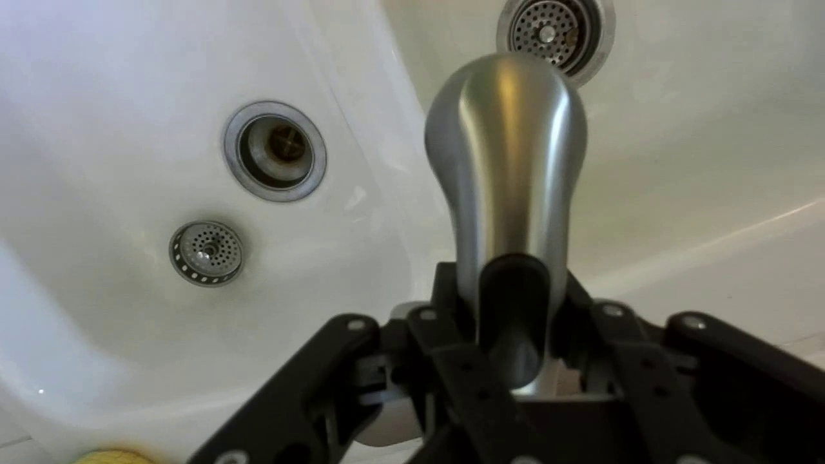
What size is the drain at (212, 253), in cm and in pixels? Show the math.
Actual size ~ 8.7 cm
Opposite edges: (169, 253), (242, 253)
Size in the image = 242 - 169 = 73 px
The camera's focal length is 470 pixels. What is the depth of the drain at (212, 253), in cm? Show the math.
Distance = focal length * actual size / size in the image = 470 * 8.7 / 73 = 56.0 cm
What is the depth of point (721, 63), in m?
0.454
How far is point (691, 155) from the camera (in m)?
0.439
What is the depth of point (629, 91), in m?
0.470
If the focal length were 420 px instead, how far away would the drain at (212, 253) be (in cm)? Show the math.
Distance = focal length * actual size / size in the image = 420 * 8.7 / 73 = 50.1 cm
